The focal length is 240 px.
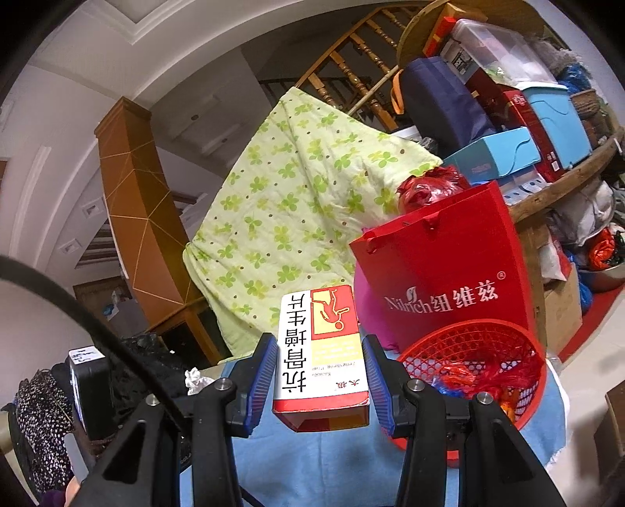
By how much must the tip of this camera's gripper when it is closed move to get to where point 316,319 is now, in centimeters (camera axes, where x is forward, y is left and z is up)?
(0.2, 0.1, 1.2)

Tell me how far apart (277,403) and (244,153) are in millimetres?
1522

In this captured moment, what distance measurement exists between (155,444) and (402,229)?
390mm

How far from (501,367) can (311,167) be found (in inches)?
42.47

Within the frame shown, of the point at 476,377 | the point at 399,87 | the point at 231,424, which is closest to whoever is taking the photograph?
the point at 231,424

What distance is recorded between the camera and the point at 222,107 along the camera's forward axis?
2.34 meters

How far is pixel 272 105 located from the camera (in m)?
2.86

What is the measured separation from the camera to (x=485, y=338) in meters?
0.31

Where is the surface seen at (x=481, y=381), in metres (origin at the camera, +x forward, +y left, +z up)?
(0.270, -0.246, -0.159)

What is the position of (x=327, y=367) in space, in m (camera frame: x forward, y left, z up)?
(0.109, -0.005, -0.044)

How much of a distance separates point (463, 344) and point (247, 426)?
0.39 meters

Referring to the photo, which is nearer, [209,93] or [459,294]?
[459,294]

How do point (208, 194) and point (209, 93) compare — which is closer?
point (209, 93)

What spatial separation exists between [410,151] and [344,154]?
307 mm

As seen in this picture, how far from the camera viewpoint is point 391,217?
2.569 feet

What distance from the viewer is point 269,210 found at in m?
1.30

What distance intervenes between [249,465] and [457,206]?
0.65 metres

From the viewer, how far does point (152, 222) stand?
3.902 feet

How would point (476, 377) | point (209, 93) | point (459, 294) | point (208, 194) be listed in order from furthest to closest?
point (208, 194) > point (209, 93) > point (459, 294) > point (476, 377)

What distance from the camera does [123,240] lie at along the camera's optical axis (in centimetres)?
119.3

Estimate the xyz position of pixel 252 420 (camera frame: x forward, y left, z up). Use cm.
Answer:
(6.8, 2.2, -4.9)

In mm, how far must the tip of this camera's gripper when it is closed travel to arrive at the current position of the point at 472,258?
310

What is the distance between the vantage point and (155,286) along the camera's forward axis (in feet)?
3.98

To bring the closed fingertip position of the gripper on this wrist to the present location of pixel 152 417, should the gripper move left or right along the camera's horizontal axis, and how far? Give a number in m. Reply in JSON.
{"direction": "left", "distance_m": 0.056}

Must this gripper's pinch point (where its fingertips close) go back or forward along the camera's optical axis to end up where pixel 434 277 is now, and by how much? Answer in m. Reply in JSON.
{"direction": "forward", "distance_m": 0.240}

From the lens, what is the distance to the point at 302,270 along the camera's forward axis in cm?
128.3

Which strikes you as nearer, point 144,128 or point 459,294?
point 459,294
